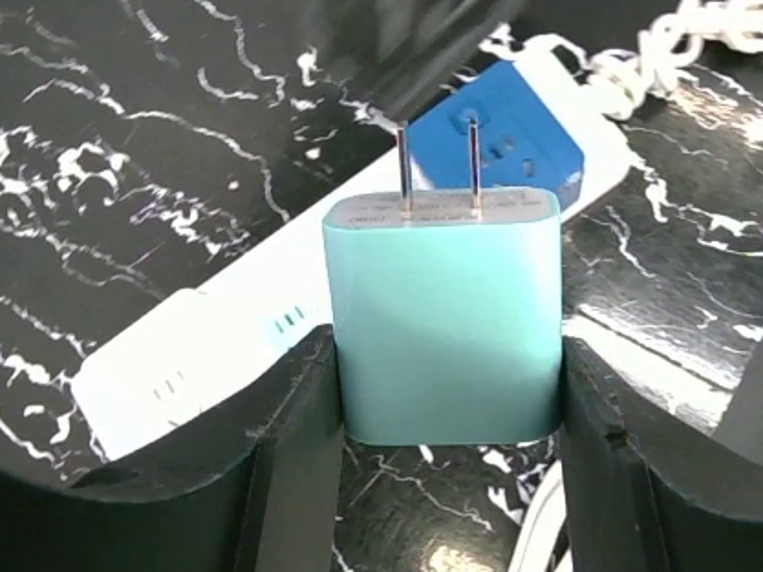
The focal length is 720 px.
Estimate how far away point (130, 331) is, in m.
0.300
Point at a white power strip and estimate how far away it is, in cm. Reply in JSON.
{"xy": [204, 344], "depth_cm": 29.6}
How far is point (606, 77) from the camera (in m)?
0.363
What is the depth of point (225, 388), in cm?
29.2
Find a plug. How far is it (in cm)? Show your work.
Pixel: (445, 275)
Edge pixels: (329, 283), (561, 279)
Span in pixels = √((561 - 329)² + (283 - 279)²) = 232 px
Physical span ≈ 4.0 cm
Distance = focal length × physical span / span in pixels = 720 × 4.0 / 232 = 12.4 cm
